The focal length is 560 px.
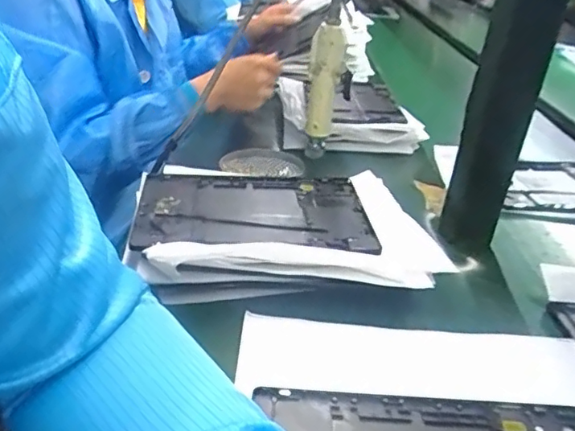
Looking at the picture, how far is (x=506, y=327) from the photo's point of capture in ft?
1.63

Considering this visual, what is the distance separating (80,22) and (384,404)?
595 millimetres

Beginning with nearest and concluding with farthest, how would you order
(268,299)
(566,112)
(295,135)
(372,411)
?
(372,411), (268,299), (295,135), (566,112)

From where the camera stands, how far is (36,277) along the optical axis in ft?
0.94

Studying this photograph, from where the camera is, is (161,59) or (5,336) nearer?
(5,336)

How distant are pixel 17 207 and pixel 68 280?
0.06 m

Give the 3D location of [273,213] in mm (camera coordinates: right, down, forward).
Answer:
(-15, -2, 589)

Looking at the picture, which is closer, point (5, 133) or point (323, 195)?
point (5, 133)

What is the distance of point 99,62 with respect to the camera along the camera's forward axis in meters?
0.74

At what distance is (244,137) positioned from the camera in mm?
1097

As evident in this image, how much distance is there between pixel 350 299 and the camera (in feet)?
1.63

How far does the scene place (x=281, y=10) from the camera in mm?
1003

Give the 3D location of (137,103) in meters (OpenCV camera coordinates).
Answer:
(-0.198, -0.148, 0.728)

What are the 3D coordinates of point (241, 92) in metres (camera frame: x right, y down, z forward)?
(-0.063, -0.168, 0.764)

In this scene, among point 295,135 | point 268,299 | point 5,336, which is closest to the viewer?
point 5,336

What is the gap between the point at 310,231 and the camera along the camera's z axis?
1.827 feet

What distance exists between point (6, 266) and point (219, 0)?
1.44 meters

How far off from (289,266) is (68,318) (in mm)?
225

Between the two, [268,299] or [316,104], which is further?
[316,104]

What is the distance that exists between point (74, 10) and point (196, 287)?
0.43 meters

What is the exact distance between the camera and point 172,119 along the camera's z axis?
29.33 inches

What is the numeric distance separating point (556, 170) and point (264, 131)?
49.9 centimetres

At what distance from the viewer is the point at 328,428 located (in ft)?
1.27
